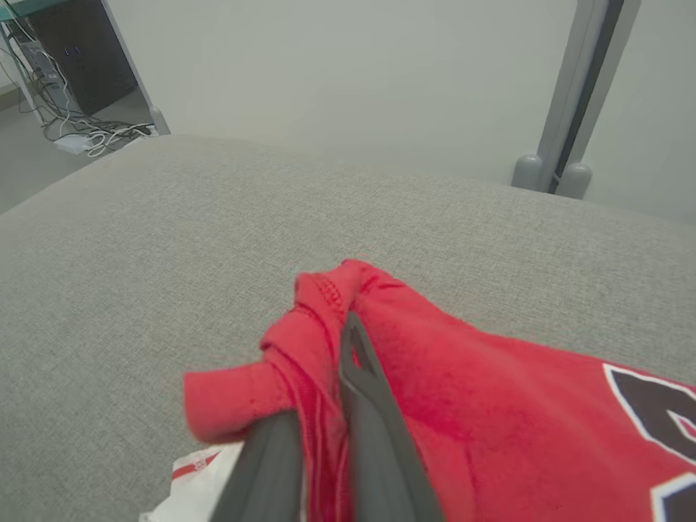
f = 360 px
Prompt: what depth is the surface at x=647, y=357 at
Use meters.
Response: 0.185 m

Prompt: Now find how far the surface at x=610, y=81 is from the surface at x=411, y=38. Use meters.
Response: 0.284 m

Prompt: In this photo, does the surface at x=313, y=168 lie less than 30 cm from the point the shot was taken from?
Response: no

